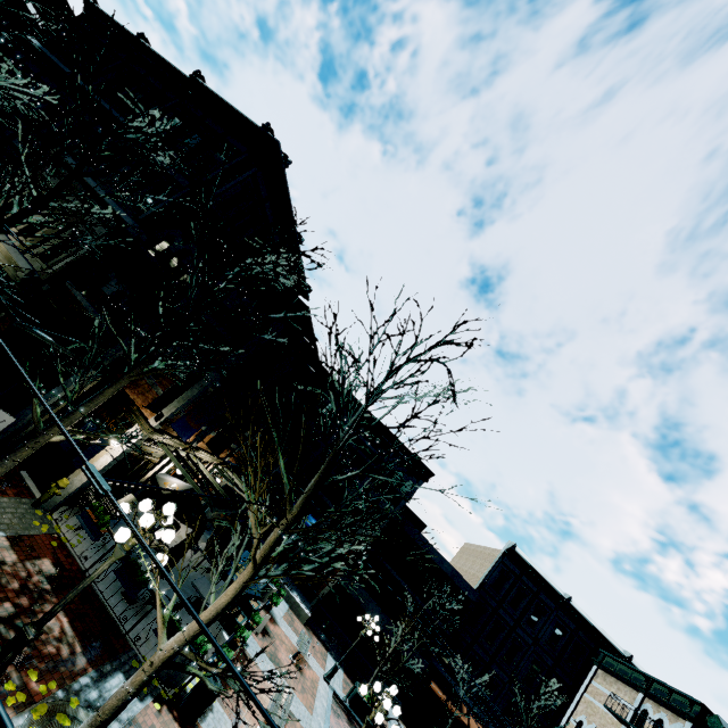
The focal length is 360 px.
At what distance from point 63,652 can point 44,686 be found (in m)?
0.94

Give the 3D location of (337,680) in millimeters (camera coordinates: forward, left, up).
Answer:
(19109, 1403, -16631)

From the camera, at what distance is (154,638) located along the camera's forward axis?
33.1ft

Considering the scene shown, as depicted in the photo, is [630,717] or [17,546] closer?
[17,546]

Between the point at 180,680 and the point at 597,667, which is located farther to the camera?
the point at 597,667

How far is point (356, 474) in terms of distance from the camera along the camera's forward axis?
21.9 feet

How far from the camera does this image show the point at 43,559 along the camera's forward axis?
905 cm

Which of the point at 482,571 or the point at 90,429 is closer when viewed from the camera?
the point at 90,429

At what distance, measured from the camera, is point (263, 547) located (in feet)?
22.1

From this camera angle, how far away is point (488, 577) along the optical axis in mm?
27766

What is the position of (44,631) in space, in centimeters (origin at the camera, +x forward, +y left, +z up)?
(761, 667, -560)

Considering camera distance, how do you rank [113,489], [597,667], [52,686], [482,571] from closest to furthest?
1. [52,686]
2. [113,489]
3. [597,667]
4. [482,571]

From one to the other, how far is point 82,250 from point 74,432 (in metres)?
8.47

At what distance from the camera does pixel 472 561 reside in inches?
1387

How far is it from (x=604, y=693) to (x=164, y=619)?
27467 millimetres

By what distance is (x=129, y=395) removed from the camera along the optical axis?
11.9 meters

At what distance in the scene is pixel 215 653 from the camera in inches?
390

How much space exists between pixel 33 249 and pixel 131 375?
31.1 feet

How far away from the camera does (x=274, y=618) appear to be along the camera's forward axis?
18.5 meters

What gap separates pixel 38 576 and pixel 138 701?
12.0 feet

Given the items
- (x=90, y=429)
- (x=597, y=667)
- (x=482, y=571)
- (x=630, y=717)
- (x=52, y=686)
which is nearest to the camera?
(x=52, y=686)

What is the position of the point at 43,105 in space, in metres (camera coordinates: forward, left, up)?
(17.34, 15.26, 12.33)

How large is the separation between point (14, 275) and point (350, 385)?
530 inches
